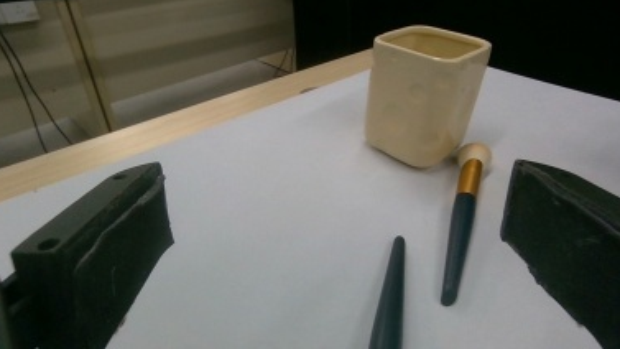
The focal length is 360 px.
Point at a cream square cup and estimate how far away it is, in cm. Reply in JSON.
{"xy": [431, 60], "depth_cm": 27.6}
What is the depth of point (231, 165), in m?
0.34
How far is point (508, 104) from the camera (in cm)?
44.9
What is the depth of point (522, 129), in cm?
39.9
